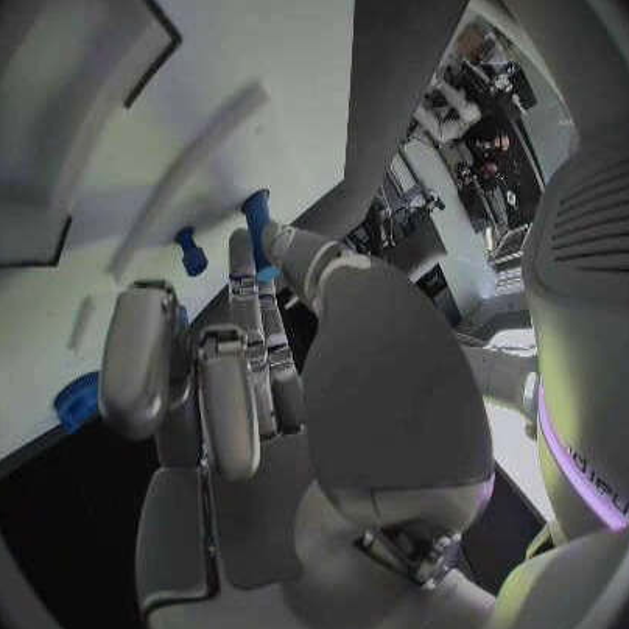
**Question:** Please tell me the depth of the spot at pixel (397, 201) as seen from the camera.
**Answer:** Seen from the camera, the spot at pixel (397, 201) lies at a depth of 142.0 cm.

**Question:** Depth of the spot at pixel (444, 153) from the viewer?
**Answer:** The camera sees the spot at pixel (444, 153) at a depth of 222.5 cm.

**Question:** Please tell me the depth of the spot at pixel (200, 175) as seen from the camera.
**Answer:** The distance from the camera to the spot at pixel (200, 175) is 7.9 cm.

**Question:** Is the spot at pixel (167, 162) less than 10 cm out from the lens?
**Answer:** Yes

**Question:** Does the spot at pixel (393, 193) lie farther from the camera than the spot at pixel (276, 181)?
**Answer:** Yes

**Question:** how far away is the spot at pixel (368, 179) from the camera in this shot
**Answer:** From where the picture was taken, the spot at pixel (368, 179) is about 28.7 cm away.

